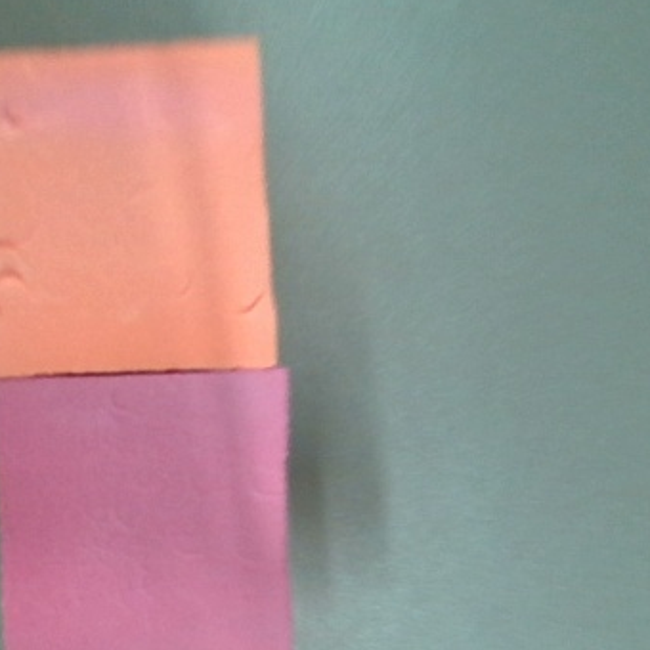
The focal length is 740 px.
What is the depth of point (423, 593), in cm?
20.8
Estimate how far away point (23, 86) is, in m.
0.136
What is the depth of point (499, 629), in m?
0.209
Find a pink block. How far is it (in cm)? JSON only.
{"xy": [138, 482], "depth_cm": 14.3}
